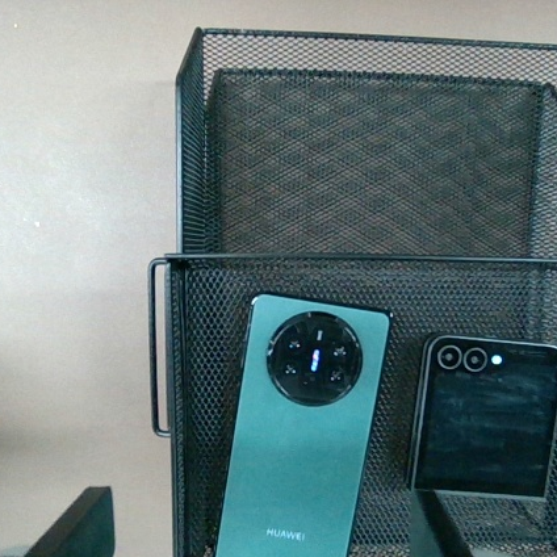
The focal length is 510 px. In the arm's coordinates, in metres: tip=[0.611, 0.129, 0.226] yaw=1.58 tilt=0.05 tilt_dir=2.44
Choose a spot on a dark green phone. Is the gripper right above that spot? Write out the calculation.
Dark green phone: pixel (302, 447)
Spot straight below the gripper: (270, 422)
Error right in the picture ≈ 0.016 m
Error up in the picture ≈ -0.014 m
Picture right, in the arm's axes = (cos(yaw), sin(yaw)) = (cos(1.58), sin(1.58)) = (-0.009, 1.000)
Picture up, in the arm's axes = (-sin(yaw), cos(yaw)) = (-1.000, -0.009)
Move = error right · picture right + error up · picture up = 0.016 · (-0.009, 1.000) + (-0.014) · (-1.000, -0.009) = (0.014, 0.016) m
New position = tip + move = (0.611, 0.129) + (0.014, 0.016) = (0.625, 0.145) m
Distance to move = √(0.014² + 0.016²) = 0.021 m
Lined up (within 0.02 m)? 0.021 ≥ 0.02, so no
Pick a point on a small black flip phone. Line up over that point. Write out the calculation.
Small black flip phone: pixel (488, 415)
Spot straight below the gripper: (270, 422)
Error right in the picture ≈ 0.111 m
Error up in the picture ≈ 0.000 m
Picture right, in the arm's axes = (cos(yaw), sin(yaw)) = (cos(1.58), sin(1.58)) = (-0.009, 1.000)
Picture up, in the arm's axes = (-sin(yaw), cos(yaw)) = (-1.000, -0.009)
Move = error right · picture right + error up · picture up = 0.111 · (-0.009, 1.000) + 0.000 · (-1.000, -0.009) = (-0.001, 0.111) m
New position = tip + move = (0.611, 0.129) + (-0.001, 0.111) = (0.610, 0.240) m
Distance to move = √((-0.001)² + 0.111²) = 0.111 m
Lined up before moving (within 0.02 m)? 0.111 ≥ 0.02, so no
